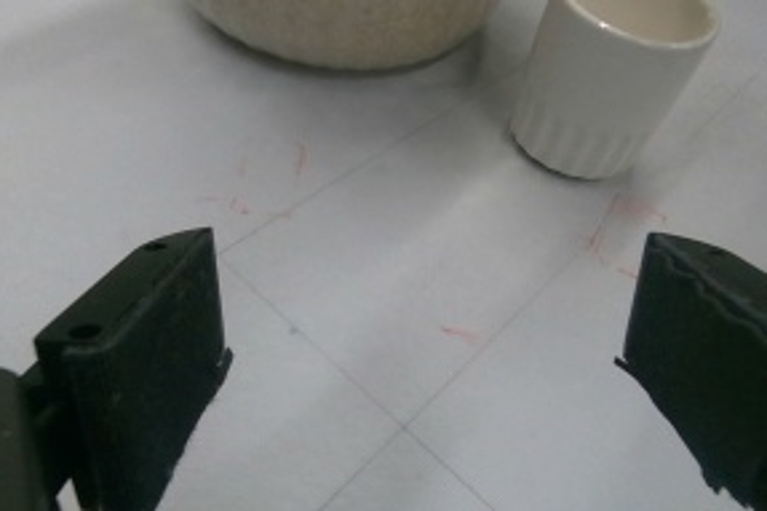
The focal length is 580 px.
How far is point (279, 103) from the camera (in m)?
0.263
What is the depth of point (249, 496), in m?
0.165
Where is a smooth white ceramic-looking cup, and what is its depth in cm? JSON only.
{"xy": [618, 46], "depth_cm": 20.3}
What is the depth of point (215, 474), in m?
0.167
